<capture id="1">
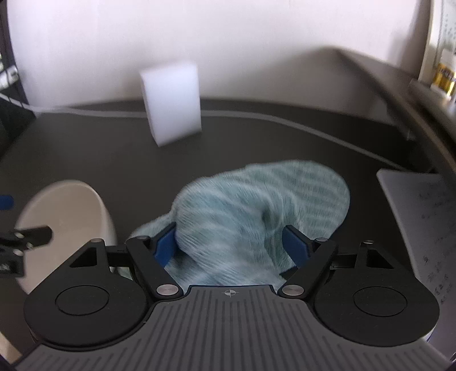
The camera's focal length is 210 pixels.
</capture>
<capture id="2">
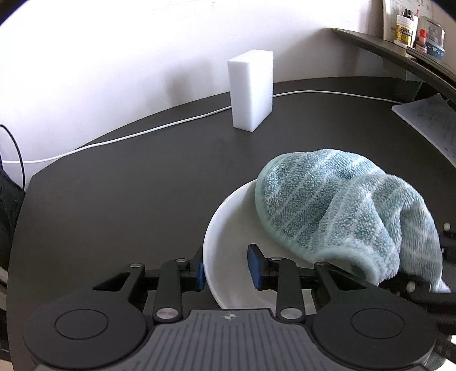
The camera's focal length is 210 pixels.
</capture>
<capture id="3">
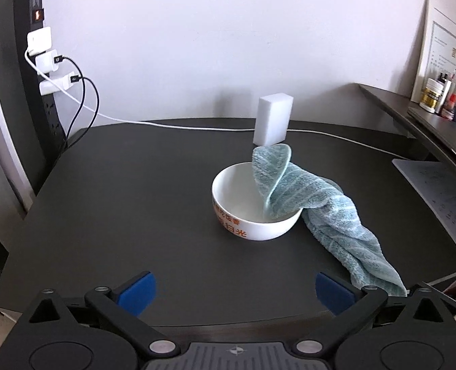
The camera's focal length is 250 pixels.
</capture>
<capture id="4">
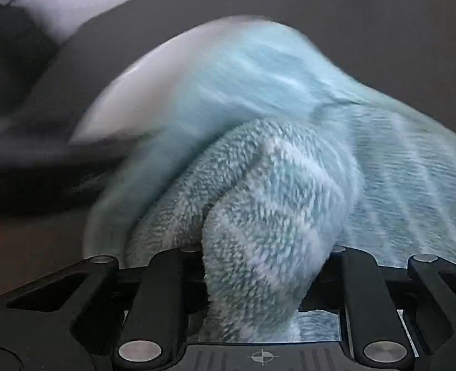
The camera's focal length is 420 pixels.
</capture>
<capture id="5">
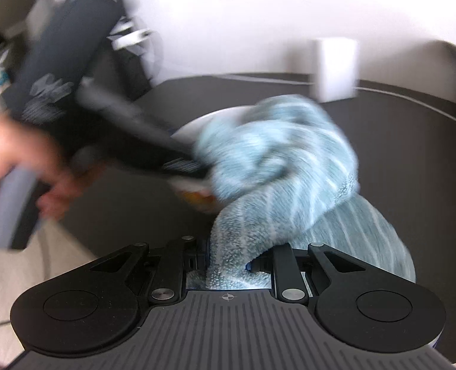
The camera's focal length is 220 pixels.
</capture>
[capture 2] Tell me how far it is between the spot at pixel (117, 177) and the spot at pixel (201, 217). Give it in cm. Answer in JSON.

{"value_cm": 13.5}

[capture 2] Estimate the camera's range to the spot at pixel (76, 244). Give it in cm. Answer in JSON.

{"value_cm": 19.0}

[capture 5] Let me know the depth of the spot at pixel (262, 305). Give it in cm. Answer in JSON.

{"value_cm": 5.6}

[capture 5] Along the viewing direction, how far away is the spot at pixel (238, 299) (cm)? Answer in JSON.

{"value_cm": 5.9}

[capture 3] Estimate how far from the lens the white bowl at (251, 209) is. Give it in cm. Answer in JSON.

{"value_cm": 33.0}

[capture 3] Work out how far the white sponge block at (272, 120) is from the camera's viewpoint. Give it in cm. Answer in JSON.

{"value_cm": 44.0}

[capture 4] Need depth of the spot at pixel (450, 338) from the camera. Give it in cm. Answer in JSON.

{"value_cm": 6.3}

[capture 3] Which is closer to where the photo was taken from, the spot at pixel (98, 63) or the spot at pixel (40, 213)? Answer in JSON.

{"value": "spot at pixel (40, 213)"}

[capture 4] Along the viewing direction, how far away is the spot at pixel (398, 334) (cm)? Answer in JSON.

{"value_cm": 6.7}

